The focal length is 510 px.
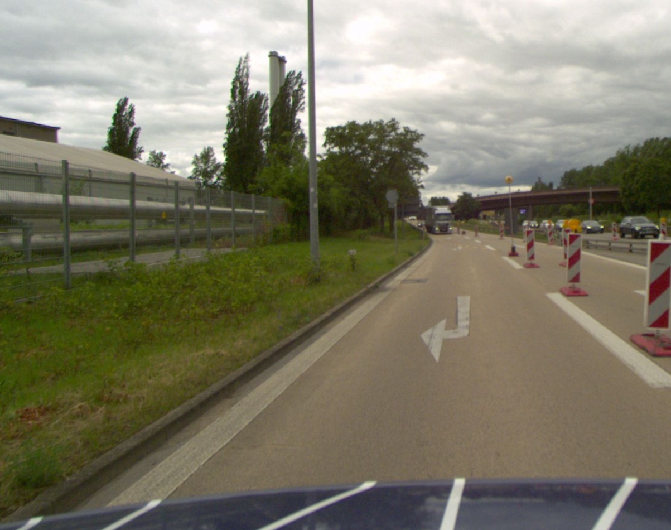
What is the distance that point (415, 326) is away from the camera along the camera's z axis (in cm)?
845

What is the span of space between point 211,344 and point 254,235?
16.4 metres

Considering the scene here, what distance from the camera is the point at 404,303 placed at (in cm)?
1081

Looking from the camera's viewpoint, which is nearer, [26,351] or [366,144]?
[26,351]

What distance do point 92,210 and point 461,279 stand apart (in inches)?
352

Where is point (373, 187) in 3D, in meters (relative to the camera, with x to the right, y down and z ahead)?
(3.76, -6.87, 45.35)

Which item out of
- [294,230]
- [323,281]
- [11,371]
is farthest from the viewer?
[294,230]

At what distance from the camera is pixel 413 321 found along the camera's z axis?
28.9 feet

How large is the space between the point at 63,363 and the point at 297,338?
2.68 metres

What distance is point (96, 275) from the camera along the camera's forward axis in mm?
12588

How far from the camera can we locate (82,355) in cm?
718

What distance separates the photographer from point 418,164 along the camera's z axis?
143ft

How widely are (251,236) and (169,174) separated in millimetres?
31055

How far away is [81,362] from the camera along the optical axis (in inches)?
258

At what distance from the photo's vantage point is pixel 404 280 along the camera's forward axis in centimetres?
1503

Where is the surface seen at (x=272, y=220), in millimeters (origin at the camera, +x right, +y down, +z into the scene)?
(-2677, -2236, 26174)

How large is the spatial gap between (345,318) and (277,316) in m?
1.20

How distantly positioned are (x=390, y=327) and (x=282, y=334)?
1796 mm

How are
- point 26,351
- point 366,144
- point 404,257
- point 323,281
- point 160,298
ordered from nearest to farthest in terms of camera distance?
1. point 26,351
2. point 160,298
3. point 323,281
4. point 404,257
5. point 366,144

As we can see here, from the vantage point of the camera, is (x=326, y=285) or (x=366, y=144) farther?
(x=366, y=144)

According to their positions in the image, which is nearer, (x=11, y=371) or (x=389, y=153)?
(x=11, y=371)

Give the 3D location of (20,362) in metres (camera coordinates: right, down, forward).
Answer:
(-3.47, 1.09, 7.12)

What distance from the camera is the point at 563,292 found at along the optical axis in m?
10.0
